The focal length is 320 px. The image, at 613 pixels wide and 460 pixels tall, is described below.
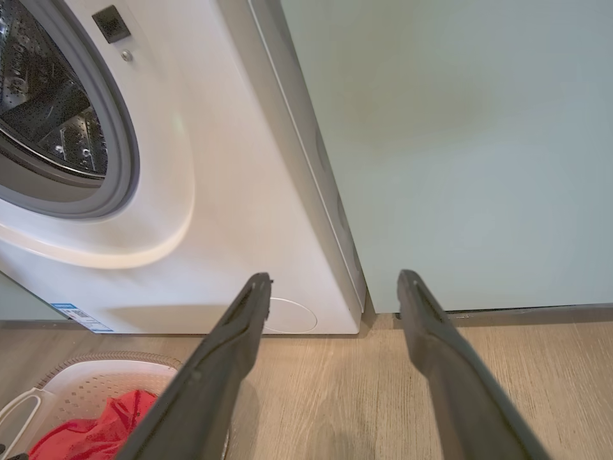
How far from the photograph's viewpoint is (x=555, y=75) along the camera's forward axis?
0.648ft

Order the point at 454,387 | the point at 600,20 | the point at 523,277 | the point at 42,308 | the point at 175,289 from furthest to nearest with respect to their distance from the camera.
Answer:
the point at 42,308
the point at 175,289
the point at 523,277
the point at 600,20
the point at 454,387

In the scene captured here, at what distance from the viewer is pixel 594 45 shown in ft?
0.593

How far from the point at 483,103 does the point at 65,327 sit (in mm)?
980

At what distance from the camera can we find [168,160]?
1.086 ft

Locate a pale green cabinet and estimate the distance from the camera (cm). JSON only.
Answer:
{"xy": [497, 147], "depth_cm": 24.1}

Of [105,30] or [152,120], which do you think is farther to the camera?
[152,120]

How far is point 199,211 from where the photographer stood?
35.2 centimetres

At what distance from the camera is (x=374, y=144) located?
0.851 ft

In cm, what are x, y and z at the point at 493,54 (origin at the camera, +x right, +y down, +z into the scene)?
(12.5, -11.7, 19.7)

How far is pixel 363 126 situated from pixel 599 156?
19.3cm

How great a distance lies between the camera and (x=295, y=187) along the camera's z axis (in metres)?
0.301

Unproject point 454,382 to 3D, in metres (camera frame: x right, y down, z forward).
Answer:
(0.032, 0.033, 0.065)

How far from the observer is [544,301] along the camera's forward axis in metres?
0.371

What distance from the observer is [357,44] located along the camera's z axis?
20.8cm

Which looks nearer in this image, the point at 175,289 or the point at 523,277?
the point at 523,277

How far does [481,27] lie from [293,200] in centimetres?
20.2

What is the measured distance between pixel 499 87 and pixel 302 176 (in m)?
0.174
